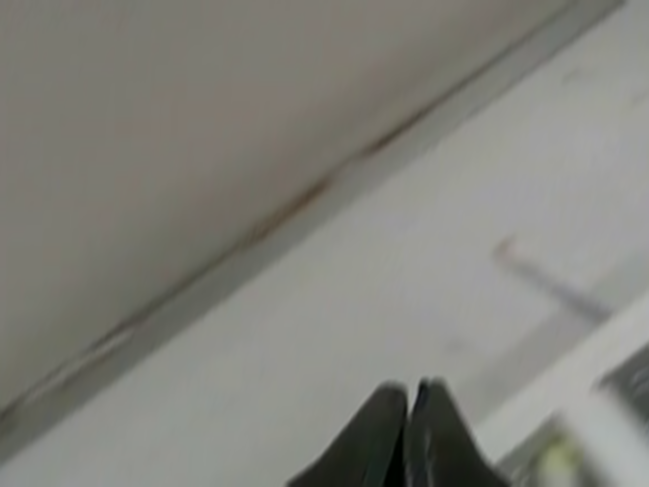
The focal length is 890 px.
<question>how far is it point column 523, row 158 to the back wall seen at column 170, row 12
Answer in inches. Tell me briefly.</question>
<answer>About 7.8 inches.</answer>
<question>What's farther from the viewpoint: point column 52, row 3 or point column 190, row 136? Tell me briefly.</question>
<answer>Farther: point column 190, row 136</answer>
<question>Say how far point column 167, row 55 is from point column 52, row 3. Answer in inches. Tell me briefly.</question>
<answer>Estimated: 2.4 inches.</answer>
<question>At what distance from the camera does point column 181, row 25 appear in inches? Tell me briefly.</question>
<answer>Somewhere near 17.6 inches.</answer>
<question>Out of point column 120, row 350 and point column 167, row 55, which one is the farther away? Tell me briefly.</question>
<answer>Point column 120, row 350.</answer>
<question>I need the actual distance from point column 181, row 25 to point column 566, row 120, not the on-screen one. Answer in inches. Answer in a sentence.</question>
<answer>They're about 8.3 inches apart.</answer>
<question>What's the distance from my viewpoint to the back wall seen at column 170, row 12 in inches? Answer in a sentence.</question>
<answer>It's roughly 17.4 inches from the lens.</answer>
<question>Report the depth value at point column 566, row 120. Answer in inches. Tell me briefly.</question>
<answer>19.3 inches.</answer>
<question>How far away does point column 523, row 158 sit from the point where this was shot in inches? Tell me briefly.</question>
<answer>Estimated at 19.3 inches.</answer>
